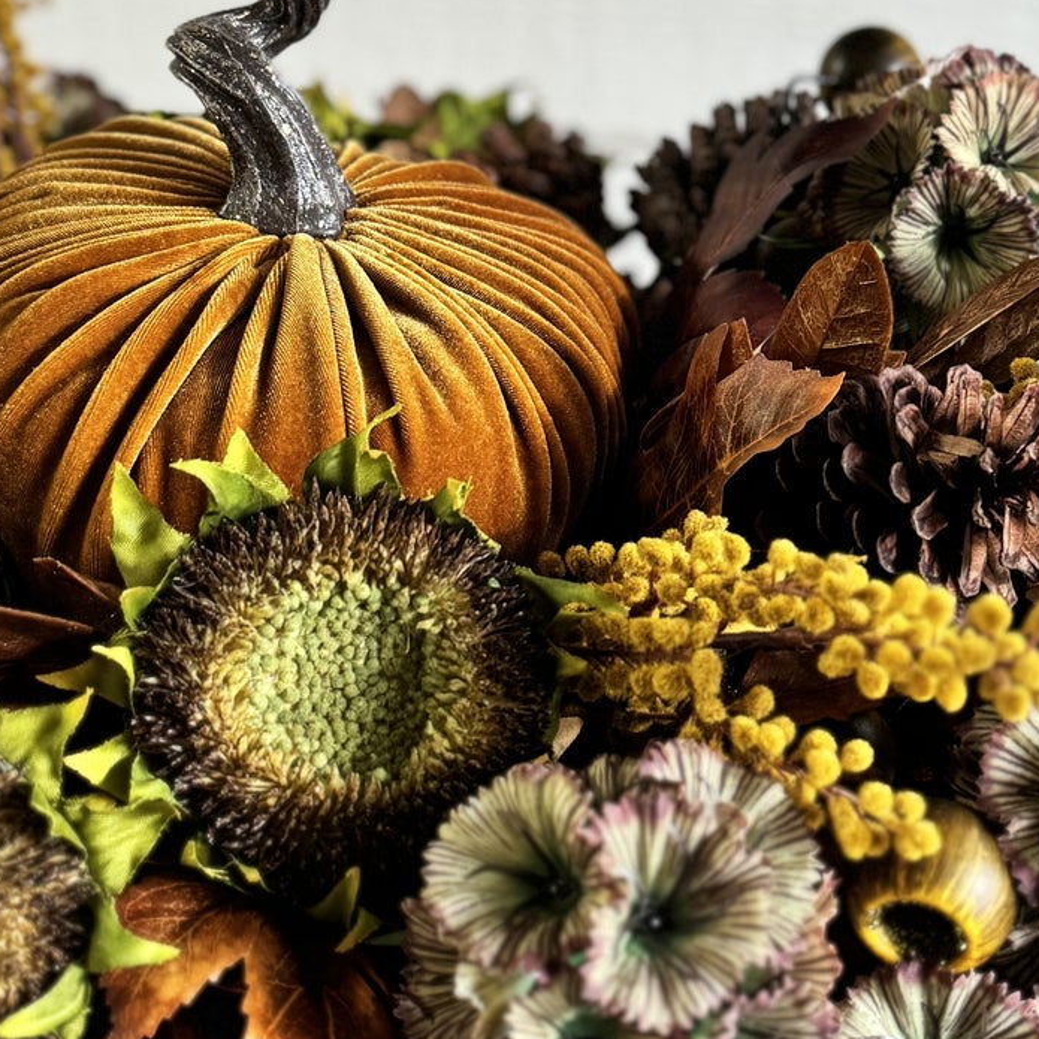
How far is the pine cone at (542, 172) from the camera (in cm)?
64.1
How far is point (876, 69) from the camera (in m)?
0.62
